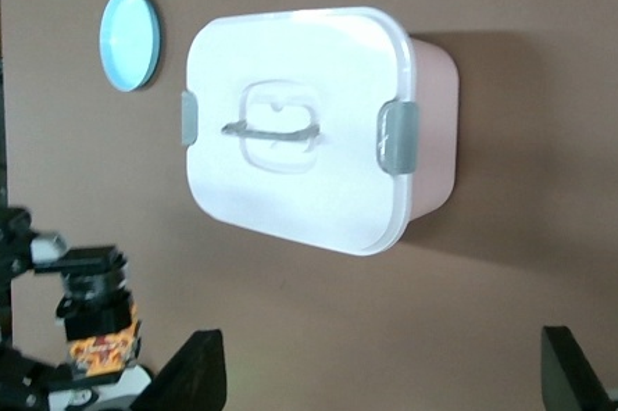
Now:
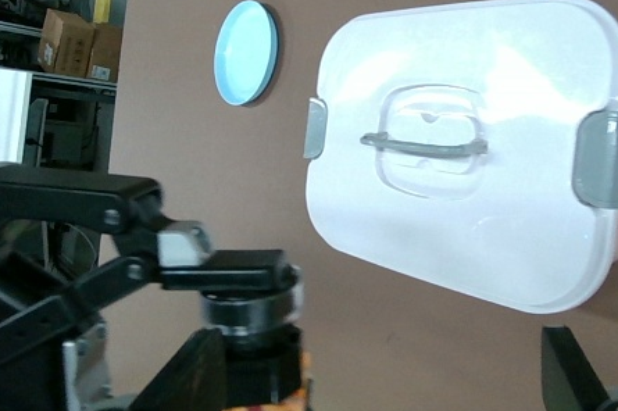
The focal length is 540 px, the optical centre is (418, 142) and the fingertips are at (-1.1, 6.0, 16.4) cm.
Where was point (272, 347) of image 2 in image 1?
[109, 303]
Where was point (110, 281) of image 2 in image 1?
out of view
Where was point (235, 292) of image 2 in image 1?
[84, 272]
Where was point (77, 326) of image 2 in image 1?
out of view
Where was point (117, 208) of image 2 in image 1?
[1, 228]
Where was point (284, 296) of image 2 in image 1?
[117, 272]
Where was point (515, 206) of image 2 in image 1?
[342, 175]
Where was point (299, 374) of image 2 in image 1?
[130, 317]
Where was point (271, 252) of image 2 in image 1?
[107, 246]
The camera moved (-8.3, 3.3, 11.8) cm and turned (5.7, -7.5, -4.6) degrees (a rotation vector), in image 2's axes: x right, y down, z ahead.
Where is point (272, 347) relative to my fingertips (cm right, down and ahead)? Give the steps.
In image 1: (109, 303)
Lens distortion: small
With the camera's turn undone = (109, 303) rotated by (-5.7, 7.5, 4.6) degrees = (175, 329)
Disparity in x = 175 - 272 = -97 px
Pixels from centre = 175 - 418 = -243 px
Depth = (focal length * move right - pixels from centre * move ahead) / disparity = (540 * (-8.3) - (-243) * 11.8) / (-97) = (-4482 - (-2867.4)) / (-97) = -1614.6 / (-97) = 16.6 cm
Right of the camera = (x - centre x) * depth / focal length = (272 - 418) * 16.6 / 540 = -4.5 cm
Down from the camera = (y - centre y) * depth / focal length = (347 - 142) * 16.6 / 540 = 6.3 cm
From the fingertips = (right, down, depth) - fingertips = (-4.5, 6.3, 16.6) - (-1.1, 6.0, 16.4) = (-3.4, 0.3, 0.2) cm
Is that point where the fingertips would close? maybe
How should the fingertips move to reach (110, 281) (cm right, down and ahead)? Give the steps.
In image 1: out of view, so can't triangulate
Depth by eye: about 16.1 cm
Right of the camera = (x - centre x) * depth / focal length = (110 - 418) * 16.1 / 540 = -9.2 cm
Down from the camera = (y - centre y) * depth / focal length = (281 - 142) * 16.1 / 540 = 4.1 cm
From the fingertips = (right, down, depth) - fingertips = (-9.2, 4.1, 16.1) - (-1.1, 6.0, 16.4) = (-8.1, -1.9, -0.3) cm
Is that point where the fingertips would close? no
